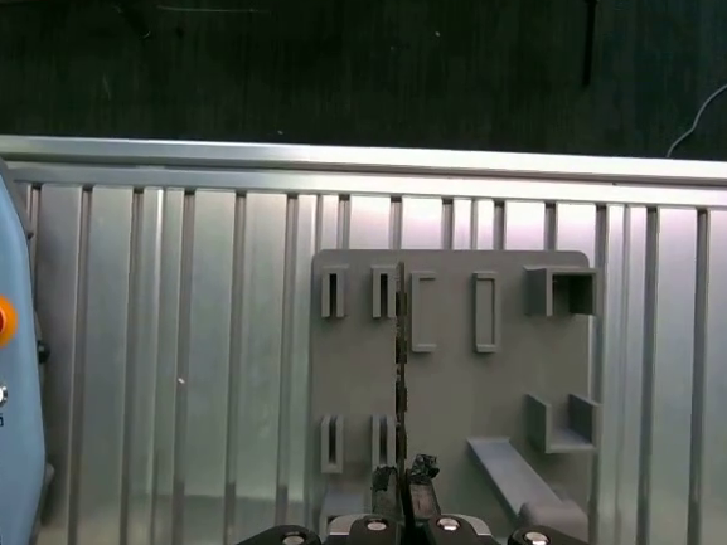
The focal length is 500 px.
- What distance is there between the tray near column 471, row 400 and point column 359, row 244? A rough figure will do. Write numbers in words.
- One hundred forty-four millimetres.
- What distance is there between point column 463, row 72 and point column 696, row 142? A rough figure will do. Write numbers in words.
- Five hundred ninety-six millimetres.
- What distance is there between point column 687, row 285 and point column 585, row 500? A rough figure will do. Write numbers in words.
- One hundred eighty-three millimetres.
